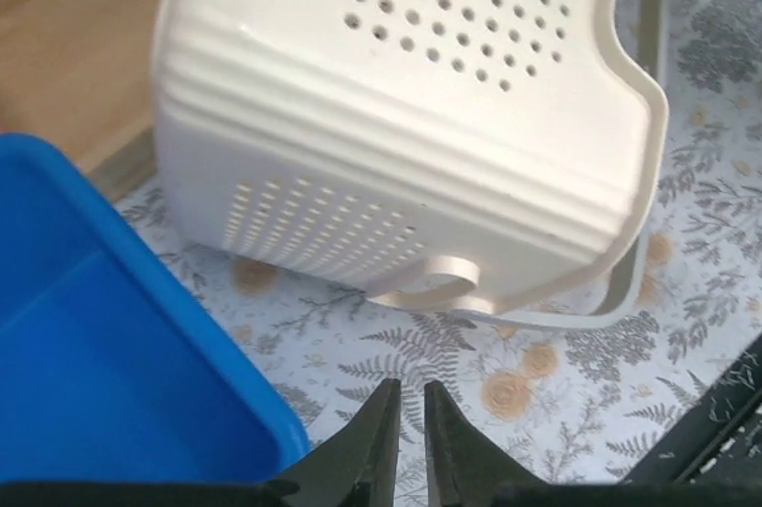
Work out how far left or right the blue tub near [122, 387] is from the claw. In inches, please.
9.5 to the left

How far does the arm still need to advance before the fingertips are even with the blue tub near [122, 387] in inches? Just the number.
5.8

